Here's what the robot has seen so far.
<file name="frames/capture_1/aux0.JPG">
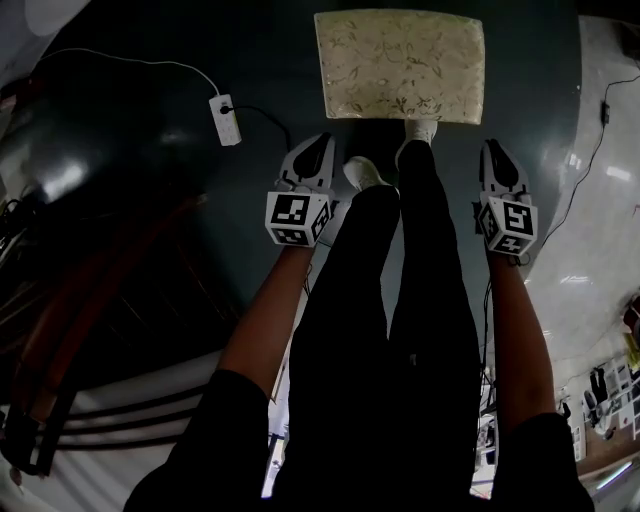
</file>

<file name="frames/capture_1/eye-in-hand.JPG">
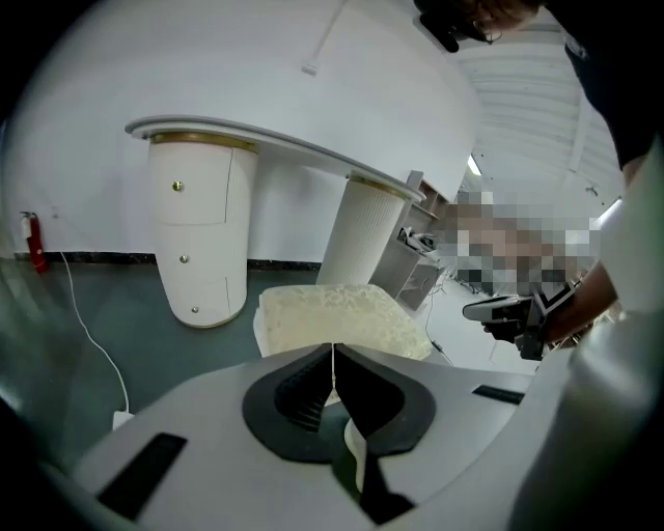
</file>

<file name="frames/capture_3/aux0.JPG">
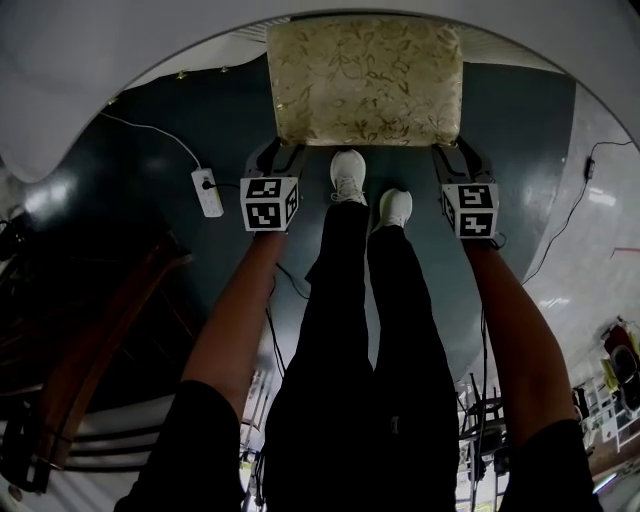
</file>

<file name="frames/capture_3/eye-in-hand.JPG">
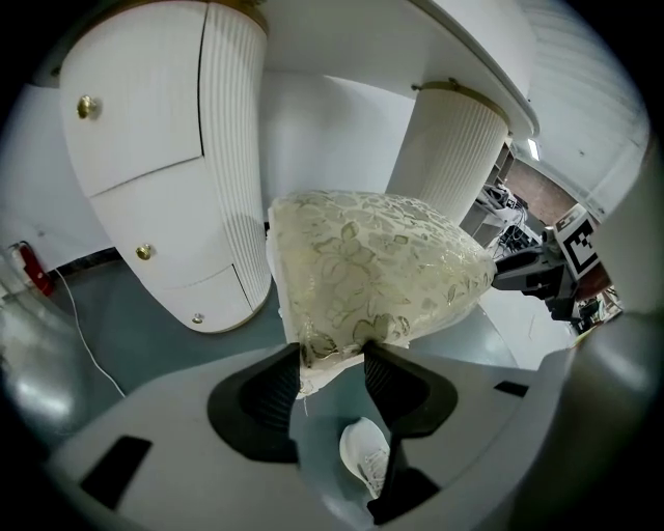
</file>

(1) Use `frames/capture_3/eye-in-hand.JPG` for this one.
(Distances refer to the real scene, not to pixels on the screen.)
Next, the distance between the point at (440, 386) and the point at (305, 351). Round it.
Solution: Estimated: 7 cm.
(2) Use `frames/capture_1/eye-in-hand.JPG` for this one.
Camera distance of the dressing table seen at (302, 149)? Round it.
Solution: About 36 cm from the camera.
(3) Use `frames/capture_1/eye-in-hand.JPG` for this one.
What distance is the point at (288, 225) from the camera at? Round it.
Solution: Around 92 cm.
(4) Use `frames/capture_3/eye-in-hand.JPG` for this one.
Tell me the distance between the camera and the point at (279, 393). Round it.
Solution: The point at (279, 393) sits about 7 cm away.
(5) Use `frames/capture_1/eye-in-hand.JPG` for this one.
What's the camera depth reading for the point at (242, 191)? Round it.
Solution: Its depth is about 43 cm.
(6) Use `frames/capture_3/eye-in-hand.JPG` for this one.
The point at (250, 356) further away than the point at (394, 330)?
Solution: No.
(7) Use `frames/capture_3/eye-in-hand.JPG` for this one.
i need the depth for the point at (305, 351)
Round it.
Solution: Roughly 9 cm.
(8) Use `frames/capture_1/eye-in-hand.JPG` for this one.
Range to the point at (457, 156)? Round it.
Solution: Roughly 112 cm from the viewpoint.
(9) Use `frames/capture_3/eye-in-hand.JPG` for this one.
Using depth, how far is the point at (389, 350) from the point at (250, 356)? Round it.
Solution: ~7 cm
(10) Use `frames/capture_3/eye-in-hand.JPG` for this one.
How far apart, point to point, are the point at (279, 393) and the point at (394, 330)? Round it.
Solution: I get 8 cm.
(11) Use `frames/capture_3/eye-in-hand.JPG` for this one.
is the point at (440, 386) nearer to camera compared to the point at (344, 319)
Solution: Yes.
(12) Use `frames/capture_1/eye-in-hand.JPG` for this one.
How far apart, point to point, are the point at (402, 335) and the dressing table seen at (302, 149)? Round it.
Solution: 51 cm or so.
